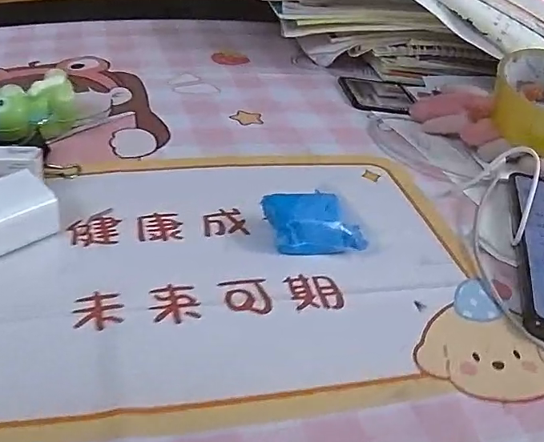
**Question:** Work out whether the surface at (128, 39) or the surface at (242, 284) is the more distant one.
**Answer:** surface at (128, 39)

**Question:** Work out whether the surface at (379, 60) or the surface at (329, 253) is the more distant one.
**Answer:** surface at (379, 60)

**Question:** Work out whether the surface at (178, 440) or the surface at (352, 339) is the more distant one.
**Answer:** surface at (352, 339)

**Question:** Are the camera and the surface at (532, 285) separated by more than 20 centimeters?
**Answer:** Yes.

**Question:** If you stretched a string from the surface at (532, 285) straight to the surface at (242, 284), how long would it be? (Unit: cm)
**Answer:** 16.2

